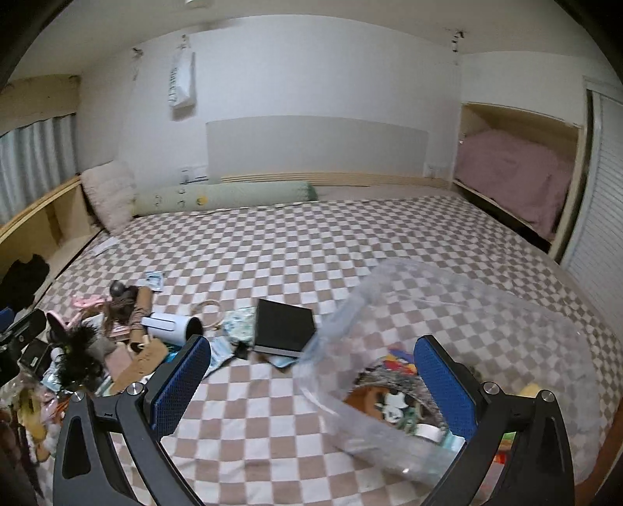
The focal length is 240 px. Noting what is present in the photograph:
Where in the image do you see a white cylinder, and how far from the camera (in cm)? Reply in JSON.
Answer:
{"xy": [171, 327], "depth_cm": 41.1}

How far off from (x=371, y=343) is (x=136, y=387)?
44.8cm

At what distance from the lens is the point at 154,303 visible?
1.746 ft

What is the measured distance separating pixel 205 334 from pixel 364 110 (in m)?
1.17

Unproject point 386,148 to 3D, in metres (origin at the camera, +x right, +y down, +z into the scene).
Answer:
(0.390, -0.635, 1.126)

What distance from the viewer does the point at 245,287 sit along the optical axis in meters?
0.60

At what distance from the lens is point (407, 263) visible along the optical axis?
1.118 ft

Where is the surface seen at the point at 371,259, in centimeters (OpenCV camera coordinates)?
(17.3, -2.3, 70.6)

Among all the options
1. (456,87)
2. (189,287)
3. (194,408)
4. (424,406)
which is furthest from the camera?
(456,87)

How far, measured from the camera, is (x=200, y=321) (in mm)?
460

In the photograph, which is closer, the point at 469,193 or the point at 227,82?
the point at 227,82

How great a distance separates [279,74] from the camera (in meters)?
0.84

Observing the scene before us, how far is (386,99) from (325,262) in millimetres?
947

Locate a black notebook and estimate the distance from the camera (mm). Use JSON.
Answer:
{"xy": [284, 327], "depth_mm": 432}

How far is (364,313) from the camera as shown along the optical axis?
29.7 cm

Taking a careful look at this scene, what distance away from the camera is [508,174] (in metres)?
0.82

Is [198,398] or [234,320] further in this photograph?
[234,320]

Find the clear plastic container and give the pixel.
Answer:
[467, 280]

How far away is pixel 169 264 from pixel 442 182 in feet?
4.89

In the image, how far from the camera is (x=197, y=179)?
3.479 feet
